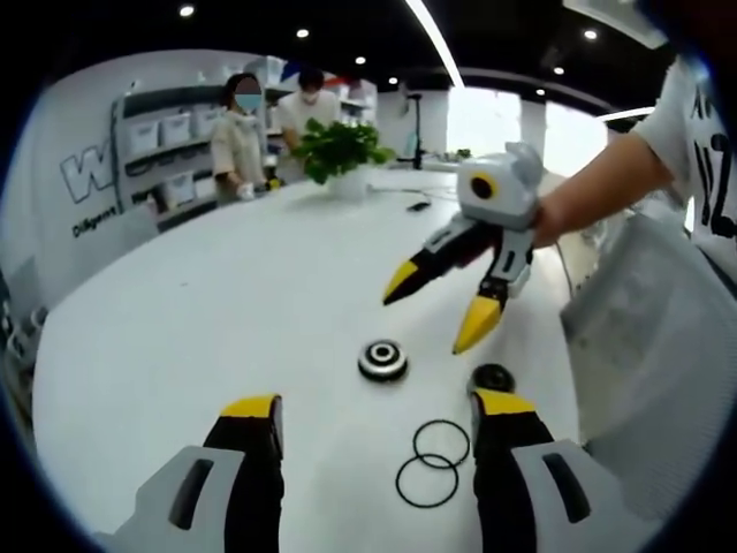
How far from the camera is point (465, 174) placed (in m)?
0.193

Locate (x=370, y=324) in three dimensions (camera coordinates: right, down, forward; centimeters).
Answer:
(-0.4, 4.6, 27.0)

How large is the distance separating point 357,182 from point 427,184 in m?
0.486

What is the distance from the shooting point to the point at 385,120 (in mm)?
4009

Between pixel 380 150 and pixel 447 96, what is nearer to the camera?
pixel 380 150

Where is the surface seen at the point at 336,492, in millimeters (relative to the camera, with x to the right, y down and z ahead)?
(-24, 140, 117)

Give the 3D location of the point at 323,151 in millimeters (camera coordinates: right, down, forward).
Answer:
(-165, -429, 707)

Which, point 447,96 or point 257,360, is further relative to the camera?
point 447,96

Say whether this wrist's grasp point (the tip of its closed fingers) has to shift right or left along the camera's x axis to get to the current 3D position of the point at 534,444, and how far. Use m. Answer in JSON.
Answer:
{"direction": "right", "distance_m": 0.052}

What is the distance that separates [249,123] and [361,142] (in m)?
0.825

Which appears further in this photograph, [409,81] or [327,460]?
[409,81]

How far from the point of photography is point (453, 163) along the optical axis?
3.459m

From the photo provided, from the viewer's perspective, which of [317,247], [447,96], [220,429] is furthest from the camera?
[447,96]

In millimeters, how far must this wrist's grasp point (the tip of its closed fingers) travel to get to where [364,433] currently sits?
71

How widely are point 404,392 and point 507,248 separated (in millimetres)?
153

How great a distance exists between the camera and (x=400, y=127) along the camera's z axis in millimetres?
4019

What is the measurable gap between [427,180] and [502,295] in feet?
4.185

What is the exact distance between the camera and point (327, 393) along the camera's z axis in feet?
0.629

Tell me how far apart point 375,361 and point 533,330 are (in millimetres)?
197

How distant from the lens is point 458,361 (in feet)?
0.718

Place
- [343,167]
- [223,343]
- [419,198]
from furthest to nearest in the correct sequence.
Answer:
[419,198] → [343,167] → [223,343]

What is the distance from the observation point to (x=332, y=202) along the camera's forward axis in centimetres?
80.7

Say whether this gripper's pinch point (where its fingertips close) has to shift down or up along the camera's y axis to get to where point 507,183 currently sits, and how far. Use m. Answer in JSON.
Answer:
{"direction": "up", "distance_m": 0.141}

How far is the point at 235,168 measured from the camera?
104.5 cm

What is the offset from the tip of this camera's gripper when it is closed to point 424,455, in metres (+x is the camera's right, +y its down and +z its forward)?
(0.033, 0.065, 0.026)

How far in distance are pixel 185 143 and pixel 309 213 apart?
1.729 metres

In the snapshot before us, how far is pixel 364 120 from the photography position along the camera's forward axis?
387.5 cm
